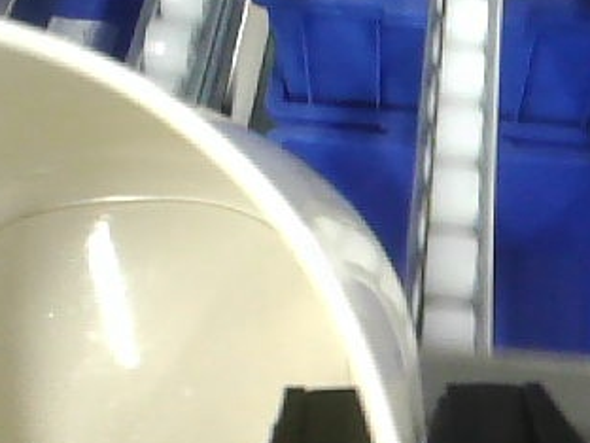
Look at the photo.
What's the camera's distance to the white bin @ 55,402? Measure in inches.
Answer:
7.3 in
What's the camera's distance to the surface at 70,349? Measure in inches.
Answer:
7.3 in
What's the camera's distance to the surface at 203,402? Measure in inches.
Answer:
7.0 in
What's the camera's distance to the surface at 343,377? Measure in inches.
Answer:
6.7 in
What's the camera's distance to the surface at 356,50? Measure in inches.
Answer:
31.7 in
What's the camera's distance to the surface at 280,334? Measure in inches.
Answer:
6.9 in
